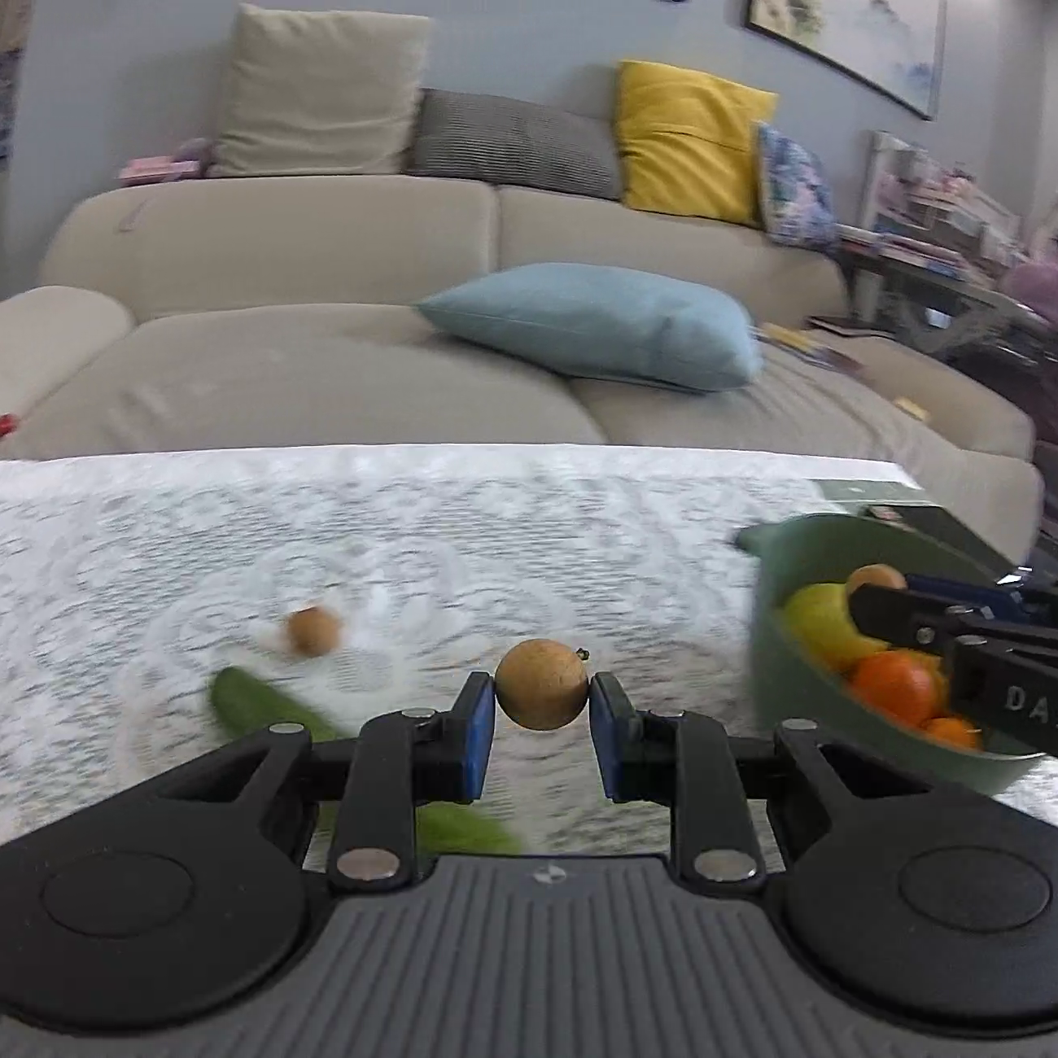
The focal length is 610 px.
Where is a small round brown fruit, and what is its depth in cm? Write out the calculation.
Location: (542, 684)
Edges: (541, 639), (541, 730)
Size in the image = 730 - 639 = 91 px
Real size ≈ 2.3 cm
Distance = focal length * real size / size in the image = 610 * 2.3 / 91 = 15.4 cm
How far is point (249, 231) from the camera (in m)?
0.98
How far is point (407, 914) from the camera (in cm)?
5.2
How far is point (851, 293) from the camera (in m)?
1.48
